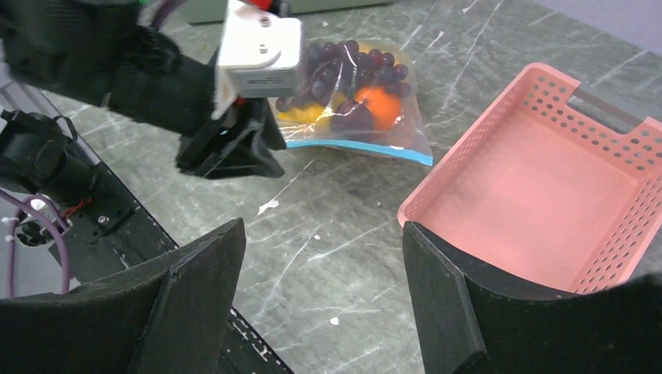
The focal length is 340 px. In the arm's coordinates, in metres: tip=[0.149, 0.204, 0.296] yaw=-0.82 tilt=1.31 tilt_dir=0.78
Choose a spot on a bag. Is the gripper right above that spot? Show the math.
Bag: at (354, 112)
Going straight down, the gripper lands at: (357, 302)
Error right in the image: about 0.006 m
Error up in the image: about 0.216 m
Image right, in the arm's axes = (cos(yaw), sin(yaw)) = (cos(-0.82), sin(-0.82)) = (0.682, -0.731)
Image up, in the arm's axes = (-sin(yaw), cos(yaw)) = (0.731, 0.682)
Move = error right * image right + error up * image up = 0.006 * (0.682, -0.731) + 0.216 * (0.731, 0.682) = (0.162, 0.143) m
Target = tip + move = (0.149, 0.204) + (0.162, 0.143) = (0.311, 0.347) m
Length of the move = sqrt(0.162^2 + 0.143^2) = 0.216 m
Lined up (within 0.02 m)? 0.216 >= 0.02, so no
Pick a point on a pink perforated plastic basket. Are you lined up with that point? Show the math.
Pink perforated plastic basket: at (539, 196)
Going straight down, the gripper lands at: (357, 302)
Error right in the image: about 0.244 m
Error up in the image: about 0.131 m
Image right, in the arm's axes = (cos(yaw), sin(yaw)) = (cos(-0.82), sin(-0.82)) = (0.682, -0.731)
Image up, in the arm's axes = (-sin(yaw), cos(yaw)) = (0.731, 0.682)
Move = error right * image right + error up * image up = 0.244 * (0.682, -0.731) + 0.131 * (0.731, 0.682) = (0.262, -0.089) m
Target = tip + move = (0.149, 0.204) + (0.262, -0.089) = (0.411, 0.115) m
Length of the move = sqrt(0.262^2 + (-0.089)^2) = 0.277 m
Lined up (within 0.02 m)? 0.277 >= 0.02, so no
